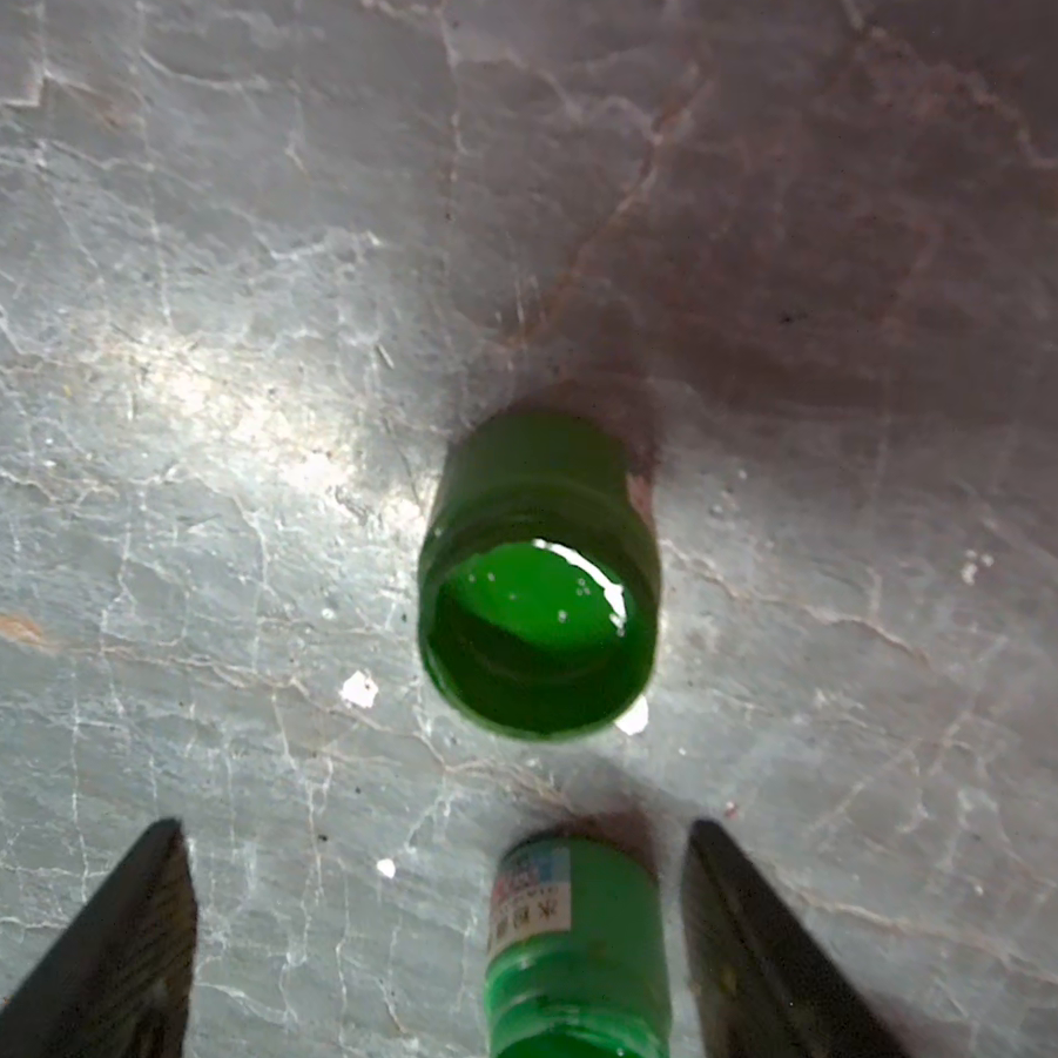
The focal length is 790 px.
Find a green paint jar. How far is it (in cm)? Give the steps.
Pixel: (538, 565)
Edges: (419, 575), (659, 575)
Span in pixels = 659 - 419 = 240 px
Actual span ~ 3.0 cm
Distance from the camera = focal length * actual span / span in pixels = 790 * 3.0 / 240 = 9.9 cm
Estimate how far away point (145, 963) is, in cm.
8.2
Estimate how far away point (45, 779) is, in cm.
17.0
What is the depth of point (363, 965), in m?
0.178
